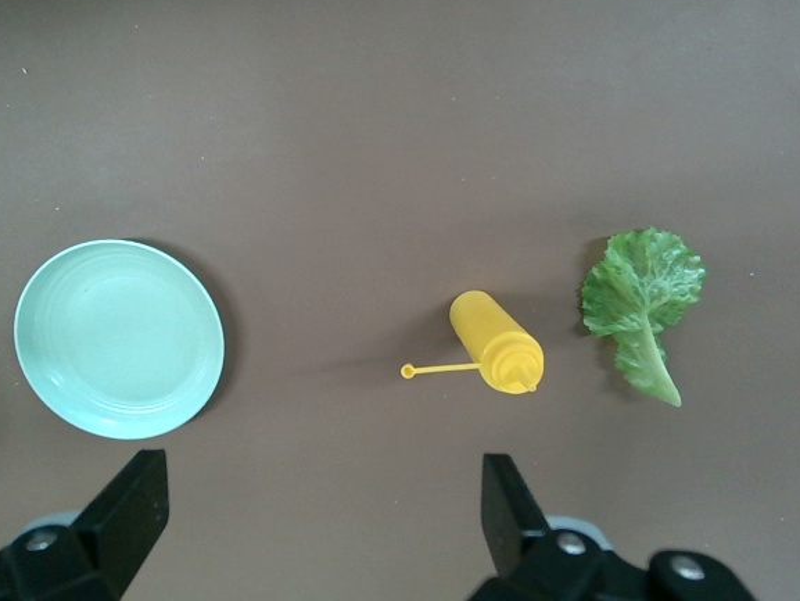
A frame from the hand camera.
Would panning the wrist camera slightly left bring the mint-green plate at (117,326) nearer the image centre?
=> Yes.
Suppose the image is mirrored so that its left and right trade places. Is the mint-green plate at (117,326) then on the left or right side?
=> Right.
